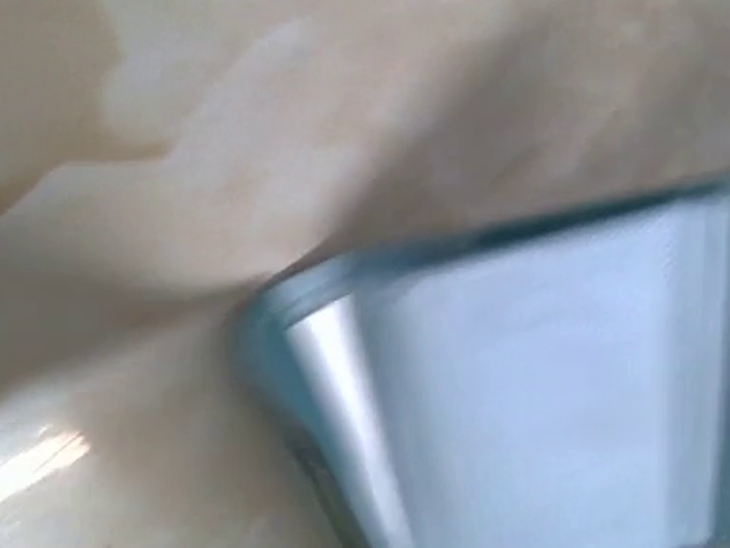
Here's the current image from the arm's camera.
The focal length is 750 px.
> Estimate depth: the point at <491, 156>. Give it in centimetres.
17.1
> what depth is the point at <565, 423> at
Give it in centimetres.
14.3
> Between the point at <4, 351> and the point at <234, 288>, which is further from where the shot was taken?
point at <234, 288>
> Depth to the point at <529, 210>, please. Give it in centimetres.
18.5
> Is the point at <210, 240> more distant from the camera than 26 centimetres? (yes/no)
no
